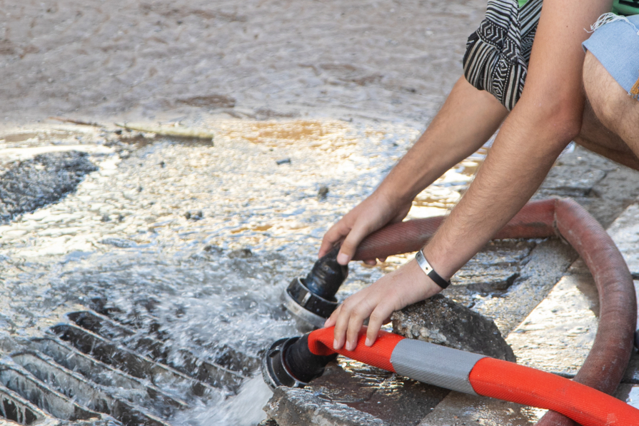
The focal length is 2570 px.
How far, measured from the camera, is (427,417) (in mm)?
5059

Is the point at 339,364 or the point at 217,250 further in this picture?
the point at 217,250

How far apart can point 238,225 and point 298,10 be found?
251 centimetres

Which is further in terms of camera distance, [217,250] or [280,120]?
[280,120]

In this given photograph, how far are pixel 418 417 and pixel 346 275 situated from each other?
2.46ft

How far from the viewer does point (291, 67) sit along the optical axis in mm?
8457

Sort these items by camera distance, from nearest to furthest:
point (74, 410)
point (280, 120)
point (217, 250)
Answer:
point (74, 410)
point (217, 250)
point (280, 120)

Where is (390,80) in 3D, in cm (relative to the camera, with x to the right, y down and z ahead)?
(23, -43, 827)

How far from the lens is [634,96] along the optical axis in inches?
185

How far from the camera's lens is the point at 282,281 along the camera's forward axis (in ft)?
20.5

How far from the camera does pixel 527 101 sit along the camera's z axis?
4.72 meters

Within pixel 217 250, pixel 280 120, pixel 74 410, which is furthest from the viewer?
pixel 280 120

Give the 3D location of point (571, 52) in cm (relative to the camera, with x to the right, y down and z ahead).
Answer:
(46, -29, 465)

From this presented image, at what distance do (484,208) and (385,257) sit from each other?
1106 mm

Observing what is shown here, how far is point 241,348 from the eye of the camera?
19.0 feet

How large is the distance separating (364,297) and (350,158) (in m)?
2.44

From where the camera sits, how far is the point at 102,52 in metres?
8.65

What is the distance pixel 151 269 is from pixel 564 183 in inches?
53.3

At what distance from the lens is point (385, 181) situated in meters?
5.59

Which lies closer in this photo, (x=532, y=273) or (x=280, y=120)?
(x=532, y=273)

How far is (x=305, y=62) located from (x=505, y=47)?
3277 millimetres

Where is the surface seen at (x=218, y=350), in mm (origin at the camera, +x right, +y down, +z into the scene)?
(-228, 309, 5793)

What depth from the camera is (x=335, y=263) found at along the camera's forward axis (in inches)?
223
